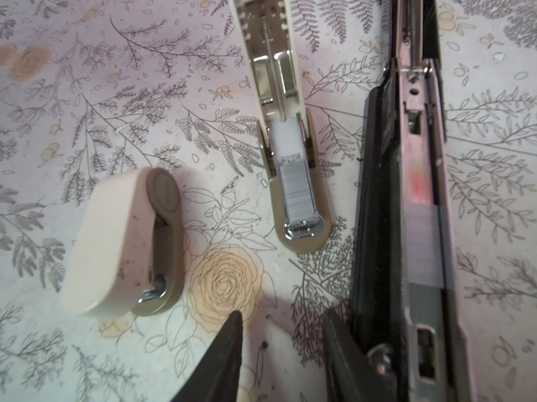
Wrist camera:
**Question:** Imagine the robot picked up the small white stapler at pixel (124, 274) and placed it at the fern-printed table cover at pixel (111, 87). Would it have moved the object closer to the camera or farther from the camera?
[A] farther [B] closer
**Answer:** A

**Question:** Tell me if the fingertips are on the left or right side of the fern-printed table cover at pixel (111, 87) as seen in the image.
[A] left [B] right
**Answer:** B

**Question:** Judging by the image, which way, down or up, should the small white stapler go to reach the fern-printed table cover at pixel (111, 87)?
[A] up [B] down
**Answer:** A

